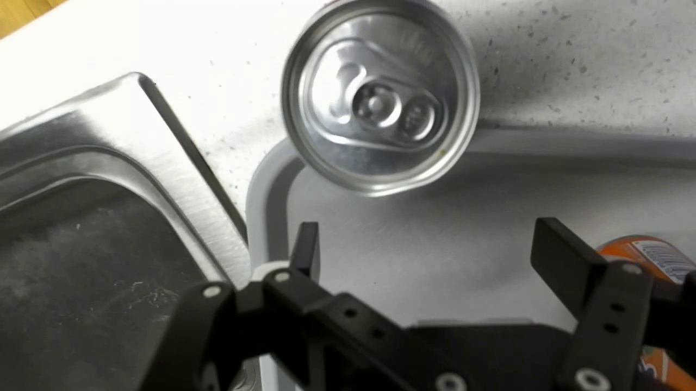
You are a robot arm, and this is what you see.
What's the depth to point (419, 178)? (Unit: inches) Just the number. 4.6
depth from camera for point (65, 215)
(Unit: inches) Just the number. 11.4
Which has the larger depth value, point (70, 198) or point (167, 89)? point (70, 198)
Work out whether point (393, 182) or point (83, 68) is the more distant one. point (83, 68)
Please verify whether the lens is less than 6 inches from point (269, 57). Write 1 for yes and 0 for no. 0
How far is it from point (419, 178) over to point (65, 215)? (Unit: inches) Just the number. 11.2
